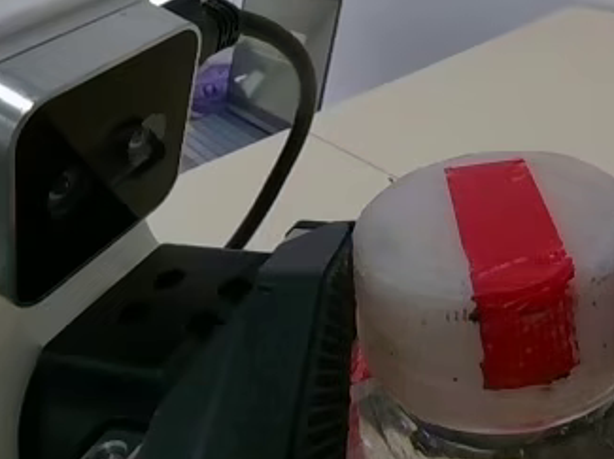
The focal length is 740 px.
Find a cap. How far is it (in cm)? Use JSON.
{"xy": [497, 286], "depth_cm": 8.5}
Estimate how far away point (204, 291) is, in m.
0.14
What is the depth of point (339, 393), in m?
0.08
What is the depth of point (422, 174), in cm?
11.4
